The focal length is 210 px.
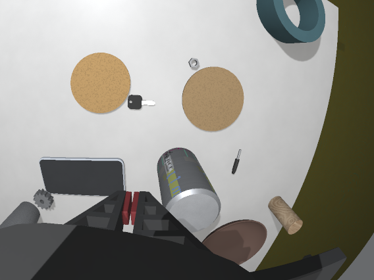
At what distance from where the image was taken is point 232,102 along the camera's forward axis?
12.27 inches

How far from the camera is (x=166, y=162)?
0.943ft

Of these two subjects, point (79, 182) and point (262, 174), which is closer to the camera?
point (79, 182)

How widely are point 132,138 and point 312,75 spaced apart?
34.1 centimetres

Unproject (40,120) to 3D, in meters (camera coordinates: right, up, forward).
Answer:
(-0.224, 0.030, 0.261)

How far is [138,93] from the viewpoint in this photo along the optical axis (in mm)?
283

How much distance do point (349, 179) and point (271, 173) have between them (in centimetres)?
211.2

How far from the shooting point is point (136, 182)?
1.083 ft

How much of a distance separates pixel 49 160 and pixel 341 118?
1.911 meters

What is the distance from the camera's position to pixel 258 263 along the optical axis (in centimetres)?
50.0

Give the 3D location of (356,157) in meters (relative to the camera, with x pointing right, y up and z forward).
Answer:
(1.752, -0.179, 1.650)

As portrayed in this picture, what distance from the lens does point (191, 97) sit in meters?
0.296

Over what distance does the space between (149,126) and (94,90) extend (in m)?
0.096

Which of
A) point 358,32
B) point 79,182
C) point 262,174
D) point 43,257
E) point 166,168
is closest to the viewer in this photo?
point 43,257

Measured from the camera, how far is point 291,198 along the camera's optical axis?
1.395ft

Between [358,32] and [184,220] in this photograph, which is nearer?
[184,220]

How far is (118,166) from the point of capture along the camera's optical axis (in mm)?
306
